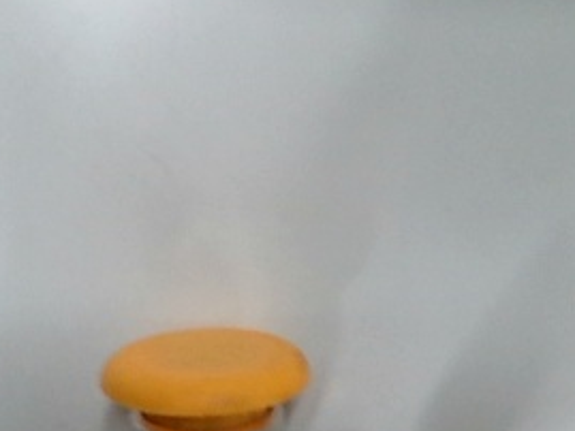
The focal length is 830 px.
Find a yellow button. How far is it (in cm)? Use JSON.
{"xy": [193, 380], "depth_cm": 19.6}
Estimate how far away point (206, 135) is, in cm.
20.7
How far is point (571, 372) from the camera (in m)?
0.22
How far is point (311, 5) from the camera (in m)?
0.20
